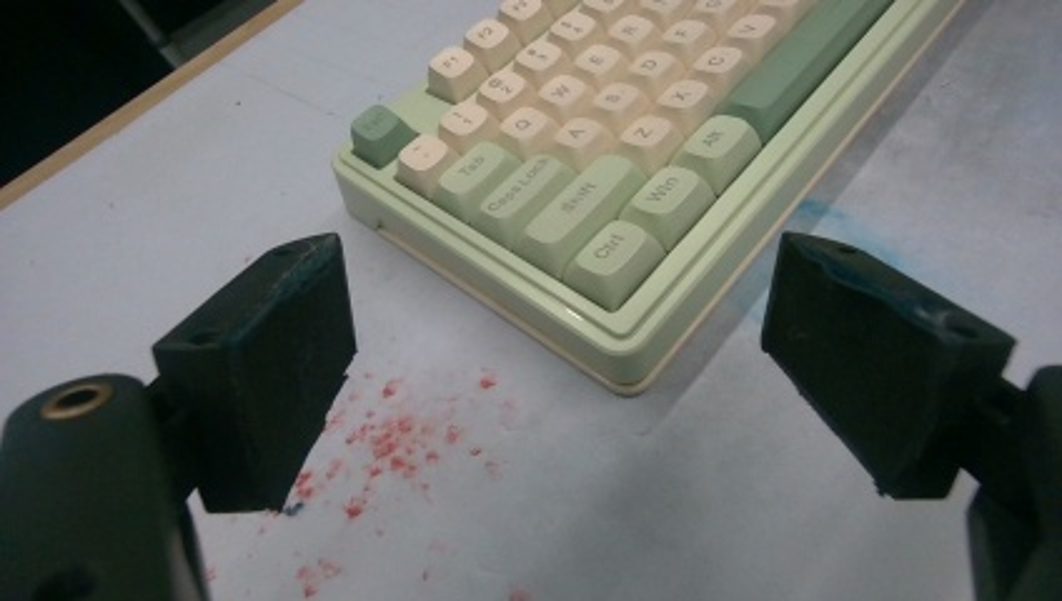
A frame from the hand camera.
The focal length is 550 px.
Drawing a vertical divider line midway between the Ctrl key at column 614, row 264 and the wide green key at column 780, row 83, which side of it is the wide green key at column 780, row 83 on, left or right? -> right
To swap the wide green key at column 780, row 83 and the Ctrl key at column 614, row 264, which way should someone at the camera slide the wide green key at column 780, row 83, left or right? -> left
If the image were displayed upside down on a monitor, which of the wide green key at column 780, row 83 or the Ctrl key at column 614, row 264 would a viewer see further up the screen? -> the Ctrl key
